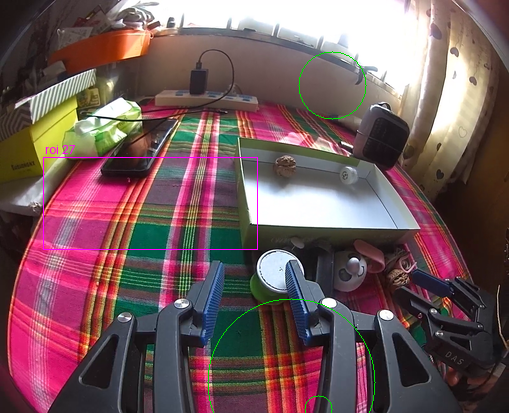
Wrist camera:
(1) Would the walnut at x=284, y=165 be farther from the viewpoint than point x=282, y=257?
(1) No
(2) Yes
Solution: 2
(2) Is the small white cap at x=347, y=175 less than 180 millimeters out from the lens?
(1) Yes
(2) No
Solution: 2
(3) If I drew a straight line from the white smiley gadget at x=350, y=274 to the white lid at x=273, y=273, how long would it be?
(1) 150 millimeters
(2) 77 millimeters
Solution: 2
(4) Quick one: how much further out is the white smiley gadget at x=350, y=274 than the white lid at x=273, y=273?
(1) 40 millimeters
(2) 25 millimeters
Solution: 2
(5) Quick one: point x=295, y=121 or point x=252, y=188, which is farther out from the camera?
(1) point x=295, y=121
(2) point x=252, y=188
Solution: 1
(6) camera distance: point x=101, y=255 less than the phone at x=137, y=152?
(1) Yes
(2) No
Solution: 1
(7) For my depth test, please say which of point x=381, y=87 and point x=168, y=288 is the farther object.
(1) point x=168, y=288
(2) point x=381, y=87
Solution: 2
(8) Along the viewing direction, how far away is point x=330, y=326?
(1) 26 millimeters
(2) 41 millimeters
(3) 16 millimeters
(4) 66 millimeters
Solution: 4
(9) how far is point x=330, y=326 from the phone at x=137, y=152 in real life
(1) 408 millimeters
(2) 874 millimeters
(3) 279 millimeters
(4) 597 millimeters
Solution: 3
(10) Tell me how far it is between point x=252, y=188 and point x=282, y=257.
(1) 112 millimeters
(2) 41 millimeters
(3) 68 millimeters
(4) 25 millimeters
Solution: 1
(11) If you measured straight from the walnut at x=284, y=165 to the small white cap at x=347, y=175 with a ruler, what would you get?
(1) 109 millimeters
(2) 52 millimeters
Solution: 1
